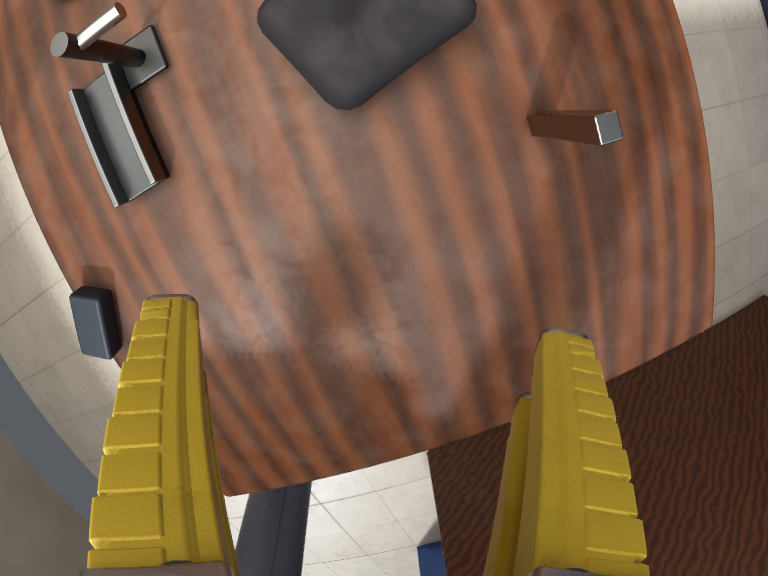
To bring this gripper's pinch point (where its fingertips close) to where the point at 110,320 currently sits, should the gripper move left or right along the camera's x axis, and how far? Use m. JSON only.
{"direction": "left", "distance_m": 0.321}

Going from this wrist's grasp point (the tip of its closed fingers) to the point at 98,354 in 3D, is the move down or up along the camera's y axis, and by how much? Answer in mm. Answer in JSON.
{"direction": "down", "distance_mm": 54}

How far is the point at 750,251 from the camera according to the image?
1.312m

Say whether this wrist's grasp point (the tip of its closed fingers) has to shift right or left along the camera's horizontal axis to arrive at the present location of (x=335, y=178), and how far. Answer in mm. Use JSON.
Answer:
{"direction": "left", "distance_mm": 40}

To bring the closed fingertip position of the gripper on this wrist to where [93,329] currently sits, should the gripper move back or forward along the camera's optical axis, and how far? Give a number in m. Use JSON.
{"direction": "forward", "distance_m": 0.238}

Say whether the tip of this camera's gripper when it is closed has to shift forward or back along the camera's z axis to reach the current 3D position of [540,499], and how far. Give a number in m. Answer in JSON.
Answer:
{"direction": "back", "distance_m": 0.077}

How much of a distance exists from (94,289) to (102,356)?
0.271 feet

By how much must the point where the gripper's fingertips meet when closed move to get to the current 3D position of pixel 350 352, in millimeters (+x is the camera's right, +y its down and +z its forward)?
(-32, 45, 297)

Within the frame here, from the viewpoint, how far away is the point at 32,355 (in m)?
1.387

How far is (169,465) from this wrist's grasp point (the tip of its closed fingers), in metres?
0.089

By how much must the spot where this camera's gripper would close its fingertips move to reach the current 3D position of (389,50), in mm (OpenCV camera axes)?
(10, -214, 129)

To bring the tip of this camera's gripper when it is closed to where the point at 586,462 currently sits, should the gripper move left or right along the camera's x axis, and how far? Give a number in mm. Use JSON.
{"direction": "right", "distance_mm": 51}

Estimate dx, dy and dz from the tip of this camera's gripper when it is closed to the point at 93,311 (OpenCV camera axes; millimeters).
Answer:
(-329, -1, 229)

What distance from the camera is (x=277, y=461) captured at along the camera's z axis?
511mm

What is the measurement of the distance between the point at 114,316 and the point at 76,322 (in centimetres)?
5.2

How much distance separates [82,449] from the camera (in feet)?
5.351

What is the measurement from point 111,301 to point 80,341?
71 millimetres

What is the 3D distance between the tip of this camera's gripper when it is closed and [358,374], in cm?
31.9

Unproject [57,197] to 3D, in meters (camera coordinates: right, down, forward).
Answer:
(-0.386, -0.107, 0.350)

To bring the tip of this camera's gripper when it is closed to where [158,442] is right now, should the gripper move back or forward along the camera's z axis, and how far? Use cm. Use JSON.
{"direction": "back", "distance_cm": 7.8}
